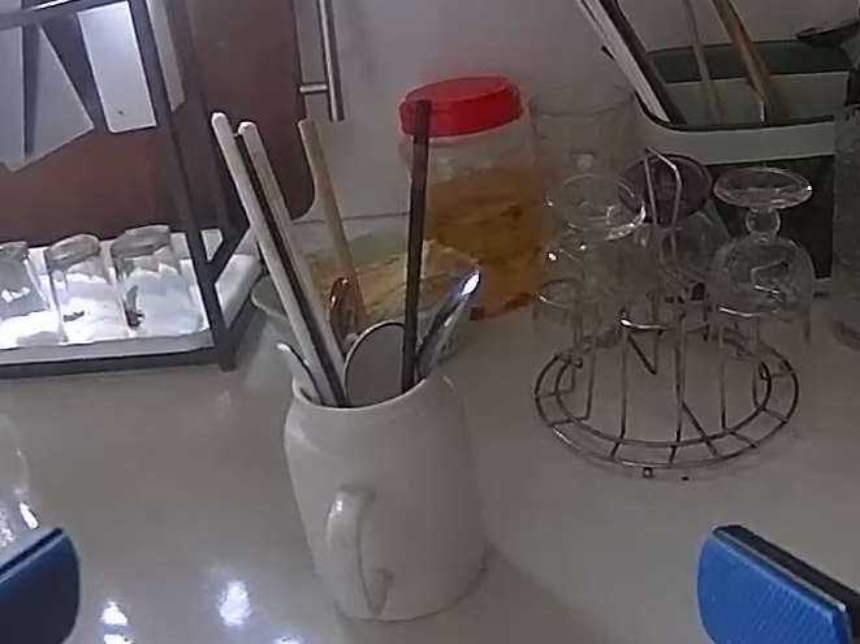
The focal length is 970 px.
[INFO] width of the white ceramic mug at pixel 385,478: 8.5 centimetres.
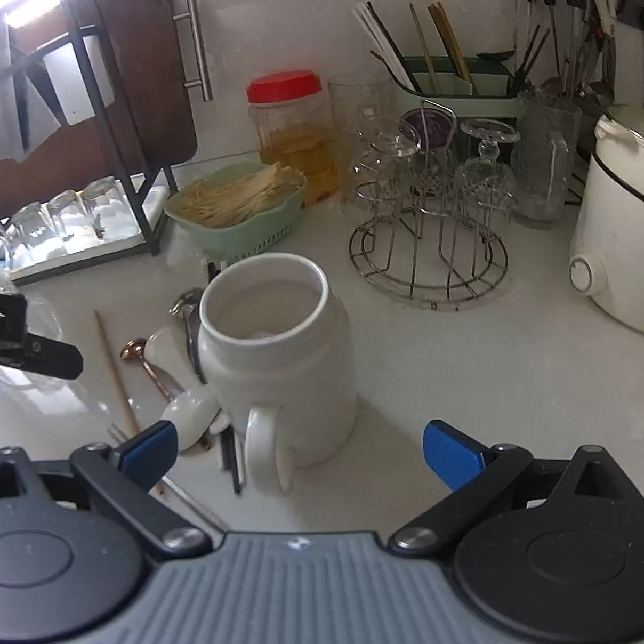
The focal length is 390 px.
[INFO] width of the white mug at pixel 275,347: 7.8 centimetres.
